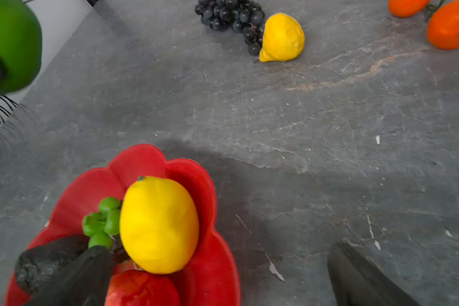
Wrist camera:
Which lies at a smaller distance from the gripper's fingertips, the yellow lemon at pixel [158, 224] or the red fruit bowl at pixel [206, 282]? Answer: The yellow lemon.
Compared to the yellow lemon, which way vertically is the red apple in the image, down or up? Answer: Down.
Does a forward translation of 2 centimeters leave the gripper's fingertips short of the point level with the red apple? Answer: Yes.
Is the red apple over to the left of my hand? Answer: Yes.
